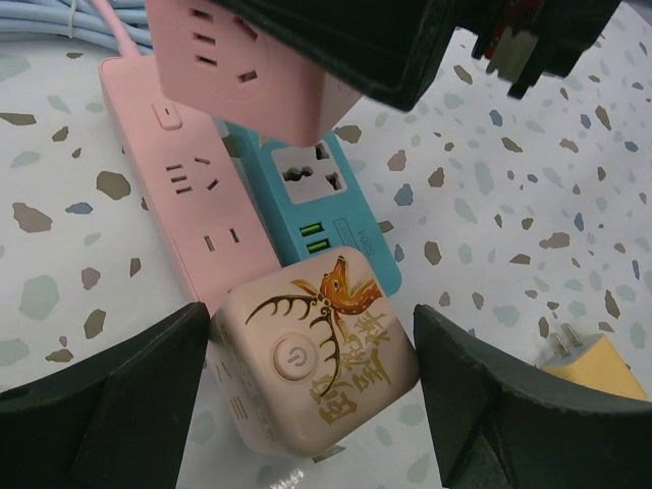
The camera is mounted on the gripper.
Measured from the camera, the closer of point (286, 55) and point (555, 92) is point (286, 55).
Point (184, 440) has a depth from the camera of 12 centimetres.
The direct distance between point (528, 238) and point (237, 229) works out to 21 centimetres.
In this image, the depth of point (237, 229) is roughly 19 centimetres.
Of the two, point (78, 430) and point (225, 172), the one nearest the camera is point (78, 430).
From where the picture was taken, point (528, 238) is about 28 centimetres away.
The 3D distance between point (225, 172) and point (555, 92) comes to 32 centimetres.
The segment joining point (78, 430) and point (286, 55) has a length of 10 centimetres.
